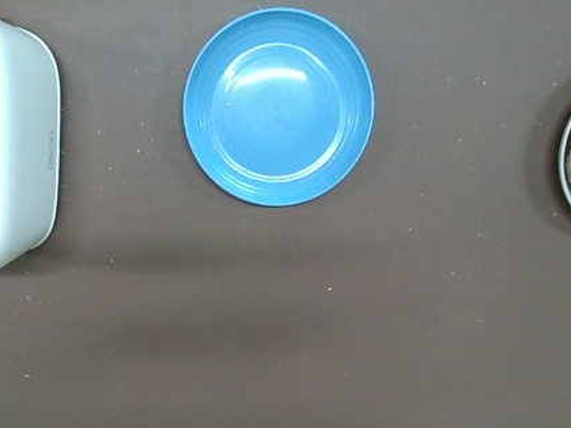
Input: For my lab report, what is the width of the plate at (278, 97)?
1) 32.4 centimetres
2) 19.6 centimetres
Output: 2
